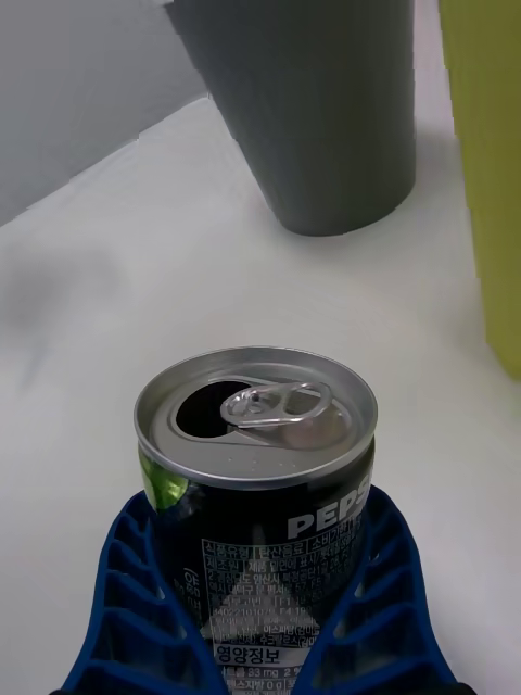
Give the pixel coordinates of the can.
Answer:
(256, 456)

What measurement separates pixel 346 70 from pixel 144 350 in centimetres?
29.2

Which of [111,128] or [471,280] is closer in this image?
[471,280]

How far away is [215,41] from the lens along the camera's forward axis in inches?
12.00

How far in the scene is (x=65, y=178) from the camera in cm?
85.5

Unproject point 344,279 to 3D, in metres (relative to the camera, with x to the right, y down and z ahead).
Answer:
(0.080, -0.064, 0.385)

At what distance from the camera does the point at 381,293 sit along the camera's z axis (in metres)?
0.357

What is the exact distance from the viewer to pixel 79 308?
0.513 m

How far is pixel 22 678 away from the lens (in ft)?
0.834

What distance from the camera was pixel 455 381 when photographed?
0.927ft

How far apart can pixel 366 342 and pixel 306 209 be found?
0.162 meters

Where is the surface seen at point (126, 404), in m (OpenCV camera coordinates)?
(-0.114, 0.047, 0.376)

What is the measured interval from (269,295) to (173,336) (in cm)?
10.2

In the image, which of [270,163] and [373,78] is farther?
[270,163]

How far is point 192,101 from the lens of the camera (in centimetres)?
92.1

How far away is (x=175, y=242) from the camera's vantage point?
54.0cm

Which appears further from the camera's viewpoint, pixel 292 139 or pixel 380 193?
pixel 380 193

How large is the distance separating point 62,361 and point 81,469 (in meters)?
0.154
